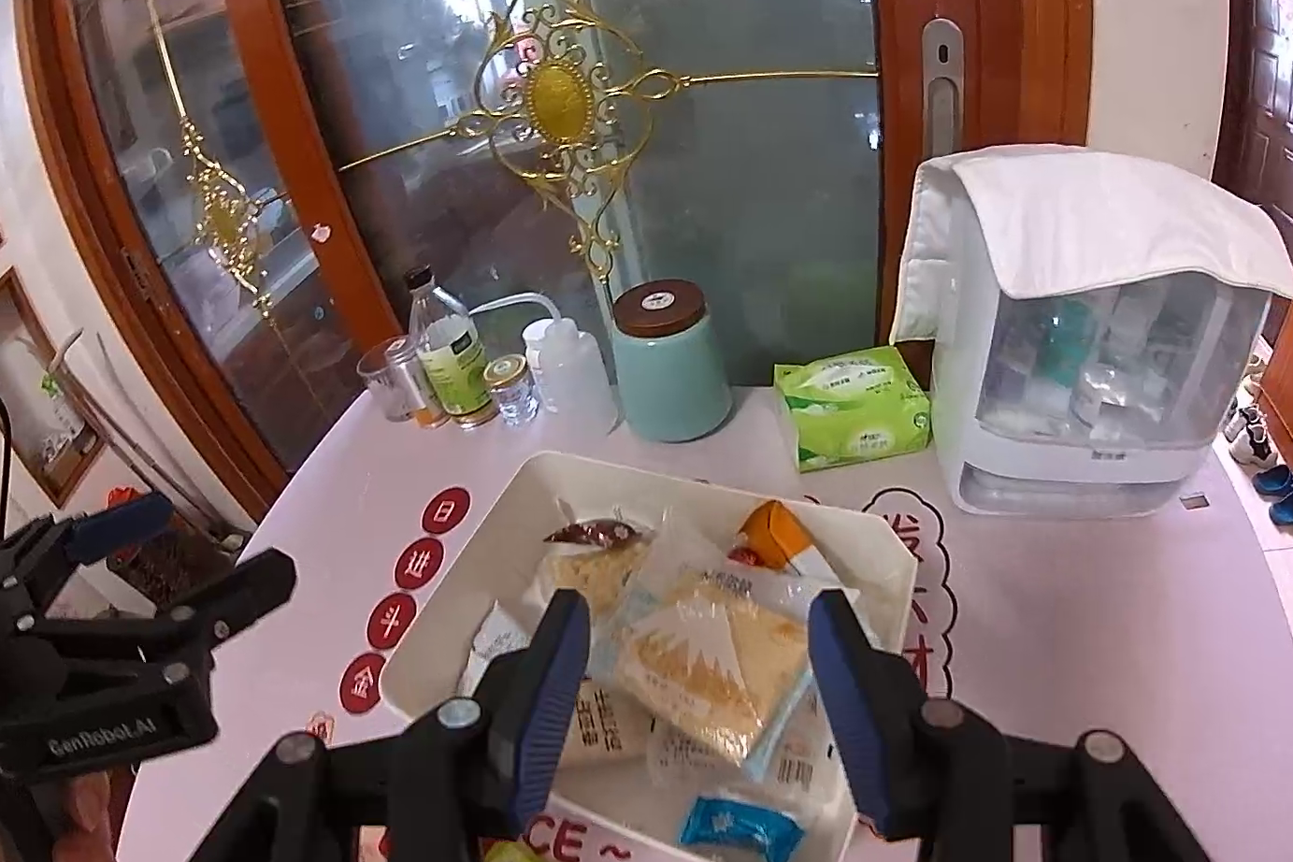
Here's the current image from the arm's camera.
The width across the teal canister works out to 9.9 centimetres.
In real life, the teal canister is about 16.0 centimetres long.
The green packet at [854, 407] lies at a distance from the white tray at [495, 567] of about 33.1 centimetres.
